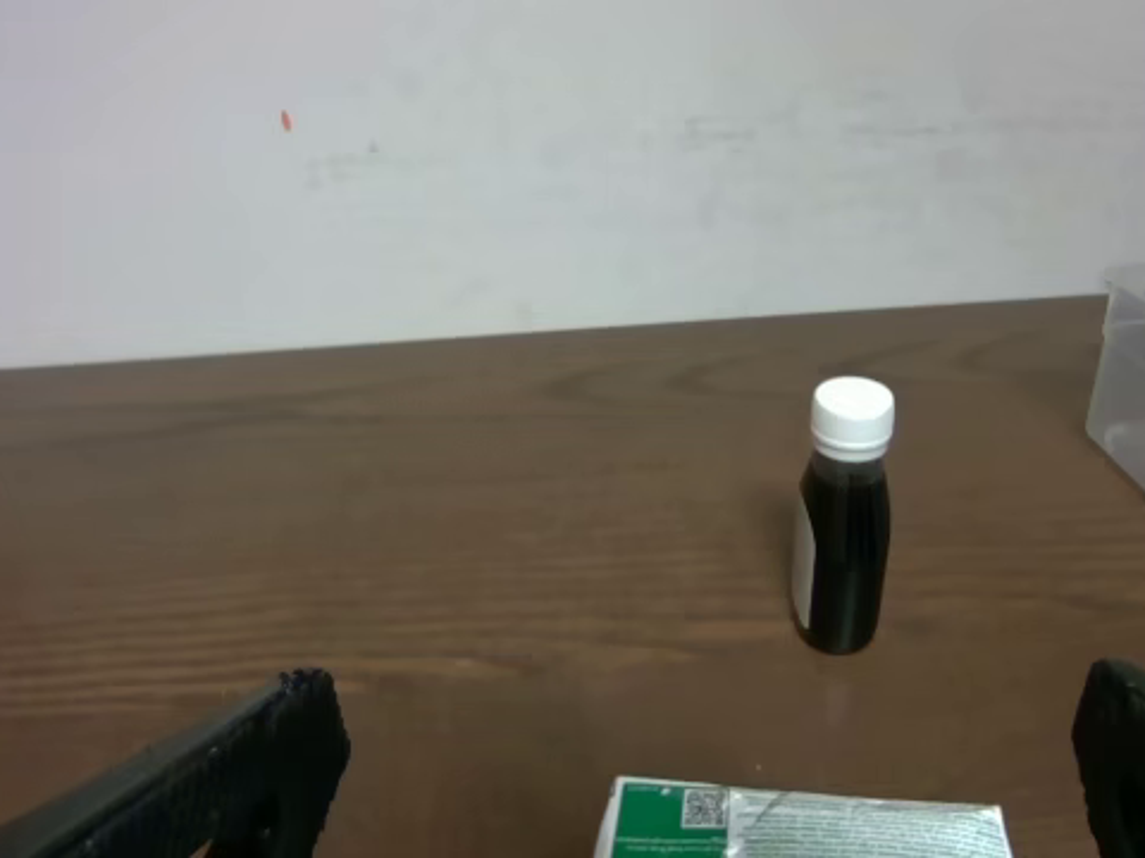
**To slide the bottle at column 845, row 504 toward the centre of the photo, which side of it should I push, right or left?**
right

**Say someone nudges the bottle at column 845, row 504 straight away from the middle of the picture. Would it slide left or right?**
right

